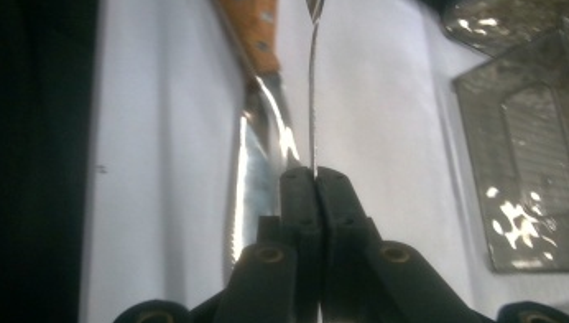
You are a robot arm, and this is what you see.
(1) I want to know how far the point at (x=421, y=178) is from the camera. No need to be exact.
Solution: around 23 cm
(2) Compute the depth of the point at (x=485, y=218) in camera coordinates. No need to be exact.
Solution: around 25 cm
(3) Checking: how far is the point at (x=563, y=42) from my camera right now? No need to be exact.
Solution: around 22 cm
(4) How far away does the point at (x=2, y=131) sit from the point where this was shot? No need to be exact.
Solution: around 12 cm
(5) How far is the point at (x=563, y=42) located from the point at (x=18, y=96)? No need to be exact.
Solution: around 28 cm
